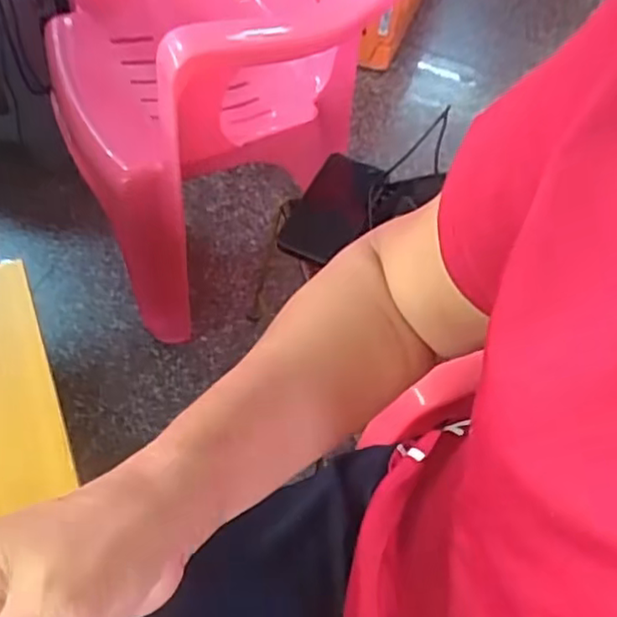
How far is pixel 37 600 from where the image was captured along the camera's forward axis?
0.615 ft

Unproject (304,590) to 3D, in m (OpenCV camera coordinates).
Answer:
(-0.004, 0.217, 0.472)

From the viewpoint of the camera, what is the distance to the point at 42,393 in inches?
16.92

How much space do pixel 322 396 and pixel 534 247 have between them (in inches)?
5.14

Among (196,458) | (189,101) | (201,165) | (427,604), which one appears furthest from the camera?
(201,165)

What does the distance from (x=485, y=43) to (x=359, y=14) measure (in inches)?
31.42

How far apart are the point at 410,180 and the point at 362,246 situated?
18.27 inches

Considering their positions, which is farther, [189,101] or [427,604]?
[189,101]

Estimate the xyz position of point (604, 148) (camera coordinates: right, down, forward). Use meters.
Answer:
(0.088, -0.045, 0.230)

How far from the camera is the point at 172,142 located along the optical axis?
80.8 cm

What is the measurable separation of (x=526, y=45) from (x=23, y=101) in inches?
38.83

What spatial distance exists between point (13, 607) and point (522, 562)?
18.6 centimetres

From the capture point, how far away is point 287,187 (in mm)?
1247

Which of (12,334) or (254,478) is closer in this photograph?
(254,478)

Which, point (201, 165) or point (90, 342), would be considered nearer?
point (201, 165)

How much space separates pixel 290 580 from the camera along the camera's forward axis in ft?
1.529

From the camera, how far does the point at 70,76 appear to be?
0.974 m

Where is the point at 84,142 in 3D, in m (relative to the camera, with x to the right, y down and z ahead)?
(-0.325, -0.227, 0.953)

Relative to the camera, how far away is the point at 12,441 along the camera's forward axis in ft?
1.334

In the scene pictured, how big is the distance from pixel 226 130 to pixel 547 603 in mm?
840

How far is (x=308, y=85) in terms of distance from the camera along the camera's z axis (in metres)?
0.930

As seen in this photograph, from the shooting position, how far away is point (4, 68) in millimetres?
1160

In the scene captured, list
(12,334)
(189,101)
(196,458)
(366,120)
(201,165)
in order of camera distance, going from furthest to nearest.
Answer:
1. (366,120)
2. (201,165)
3. (189,101)
4. (12,334)
5. (196,458)
